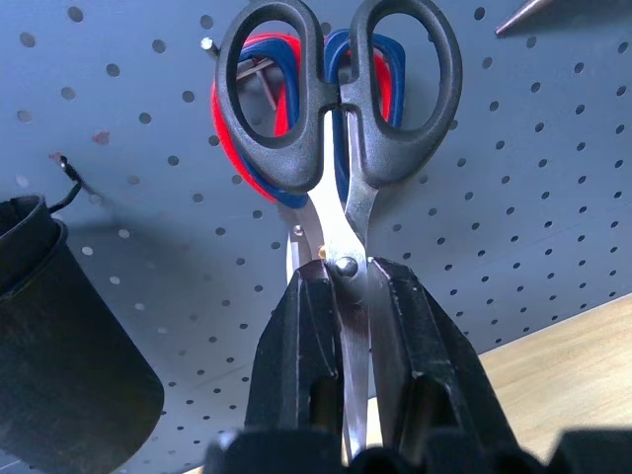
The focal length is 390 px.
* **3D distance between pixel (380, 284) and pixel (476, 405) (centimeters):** 4
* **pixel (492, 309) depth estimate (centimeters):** 31
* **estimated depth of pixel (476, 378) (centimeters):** 7
